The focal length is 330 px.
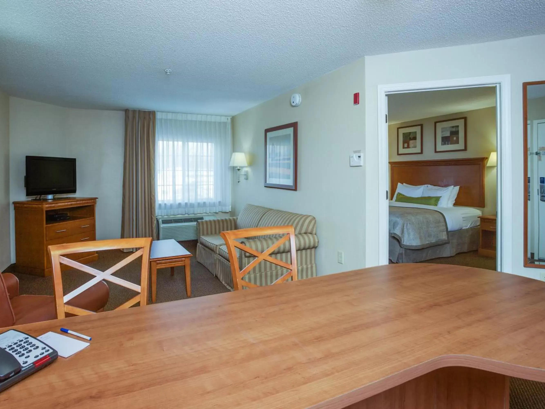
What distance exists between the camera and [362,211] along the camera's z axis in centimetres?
305

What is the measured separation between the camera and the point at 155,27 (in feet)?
7.76

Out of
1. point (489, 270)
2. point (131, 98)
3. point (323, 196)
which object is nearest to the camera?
point (489, 270)

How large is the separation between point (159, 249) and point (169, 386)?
296 centimetres

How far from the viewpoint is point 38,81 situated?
367cm

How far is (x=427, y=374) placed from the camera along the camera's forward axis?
1130 mm

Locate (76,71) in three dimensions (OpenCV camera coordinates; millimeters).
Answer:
(-1994, -1352, 3320)

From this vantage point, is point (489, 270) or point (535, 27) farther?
point (535, 27)

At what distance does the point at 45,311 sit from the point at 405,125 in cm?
676

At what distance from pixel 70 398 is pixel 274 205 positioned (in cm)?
407

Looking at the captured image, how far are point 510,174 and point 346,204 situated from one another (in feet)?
4.44

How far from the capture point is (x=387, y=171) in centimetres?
301

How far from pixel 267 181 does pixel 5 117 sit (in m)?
3.48

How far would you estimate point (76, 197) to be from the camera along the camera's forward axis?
16.4ft

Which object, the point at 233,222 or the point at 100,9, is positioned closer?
the point at 100,9

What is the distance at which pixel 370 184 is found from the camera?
3013 mm

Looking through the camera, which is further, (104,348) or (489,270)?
(489,270)

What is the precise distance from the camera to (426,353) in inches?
32.4

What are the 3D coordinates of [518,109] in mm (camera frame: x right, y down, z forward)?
(1991, -771, 2704)

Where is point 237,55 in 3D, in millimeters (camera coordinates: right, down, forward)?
(-312, -1320, 2913)

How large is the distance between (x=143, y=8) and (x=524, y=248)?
11.0 ft

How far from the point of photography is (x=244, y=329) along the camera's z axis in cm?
94

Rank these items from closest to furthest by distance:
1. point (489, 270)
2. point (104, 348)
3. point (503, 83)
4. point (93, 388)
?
1. point (93, 388)
2. point (104, 348)
3. point (489, 270)
4. point (503, 83)
